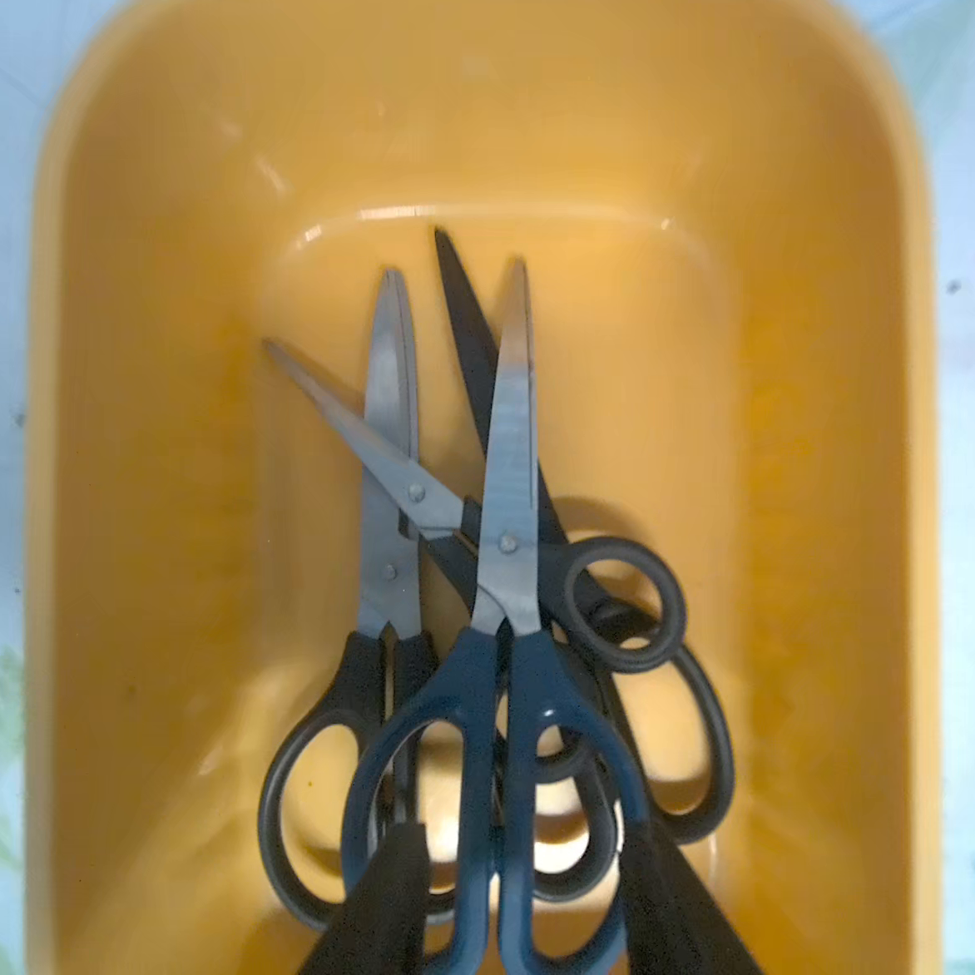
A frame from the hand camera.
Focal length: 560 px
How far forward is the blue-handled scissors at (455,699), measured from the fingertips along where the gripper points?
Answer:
2.6 cm
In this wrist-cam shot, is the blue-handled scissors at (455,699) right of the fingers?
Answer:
no
